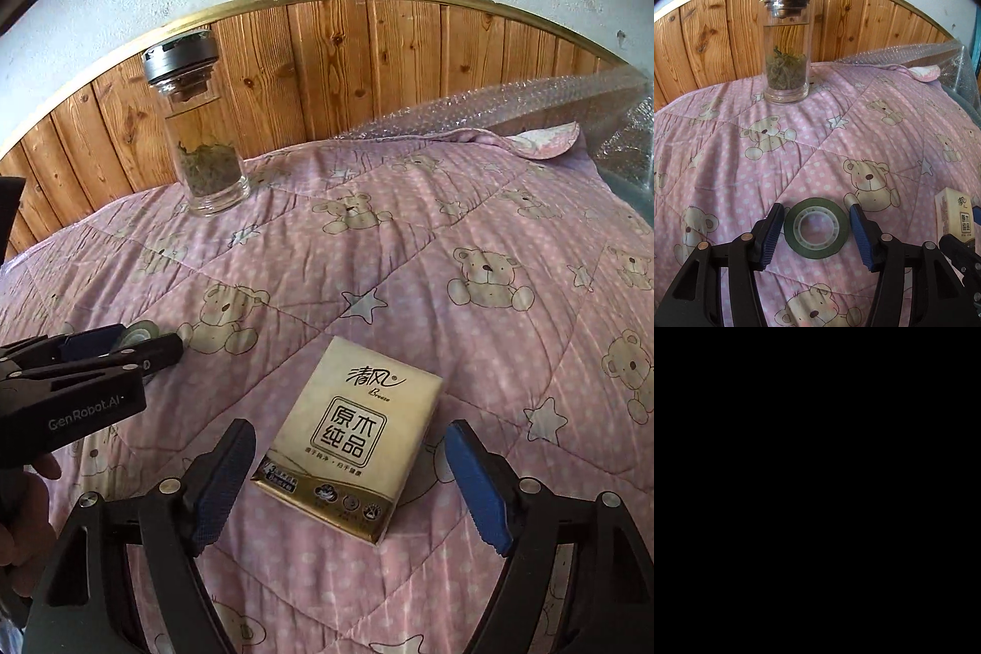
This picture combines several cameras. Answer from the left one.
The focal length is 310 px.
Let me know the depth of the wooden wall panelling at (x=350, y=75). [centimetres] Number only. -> 29.1
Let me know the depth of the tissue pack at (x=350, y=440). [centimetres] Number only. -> 10.9
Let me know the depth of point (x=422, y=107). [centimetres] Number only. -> 31.8
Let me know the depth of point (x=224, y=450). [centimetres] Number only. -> 8.9
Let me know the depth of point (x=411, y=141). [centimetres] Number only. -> 34.1
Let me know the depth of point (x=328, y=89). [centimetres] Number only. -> 30.5
